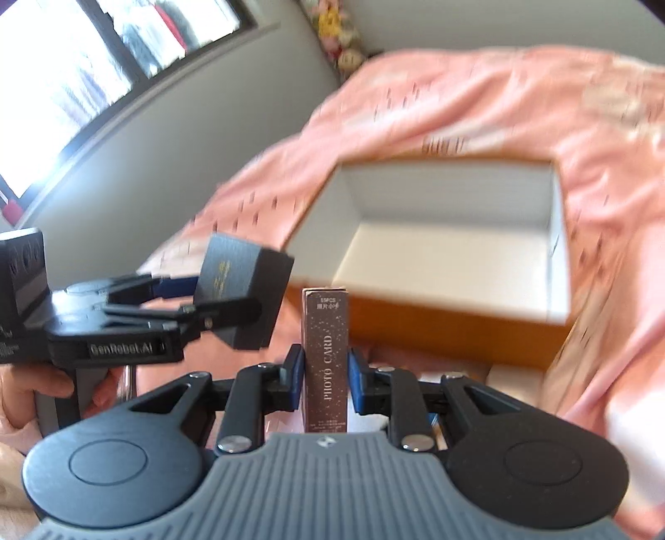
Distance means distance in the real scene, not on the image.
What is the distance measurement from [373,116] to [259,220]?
34.5 centimetres

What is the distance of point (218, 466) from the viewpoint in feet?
0.156

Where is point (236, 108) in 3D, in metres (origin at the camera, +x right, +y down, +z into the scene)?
(-0.476, -0.901, 1.416)

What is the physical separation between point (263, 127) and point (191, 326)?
1.703 metres

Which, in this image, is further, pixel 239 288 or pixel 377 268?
pixel 377 268

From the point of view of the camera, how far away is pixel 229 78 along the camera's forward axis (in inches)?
52.47

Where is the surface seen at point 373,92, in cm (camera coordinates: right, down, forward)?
(13.4, -53.9, 77.8)

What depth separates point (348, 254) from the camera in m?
0.464

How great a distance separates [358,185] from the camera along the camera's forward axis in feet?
1.464

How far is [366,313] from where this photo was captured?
0.288 metres

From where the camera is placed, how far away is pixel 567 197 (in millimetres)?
337

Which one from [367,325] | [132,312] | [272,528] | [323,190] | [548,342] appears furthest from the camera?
[323,190]

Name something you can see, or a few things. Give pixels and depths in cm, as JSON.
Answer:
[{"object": "dark box", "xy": [243, 291], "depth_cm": 19.4}, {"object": "pink patterned quilt", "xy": [499, 104], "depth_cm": 42.7}]

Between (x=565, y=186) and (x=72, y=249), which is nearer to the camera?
(x=565, y=186)

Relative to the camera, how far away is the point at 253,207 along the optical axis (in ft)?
1.896

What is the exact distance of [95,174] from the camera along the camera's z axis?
3.259 feet

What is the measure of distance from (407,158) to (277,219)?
0.271m

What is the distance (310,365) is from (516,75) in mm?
612
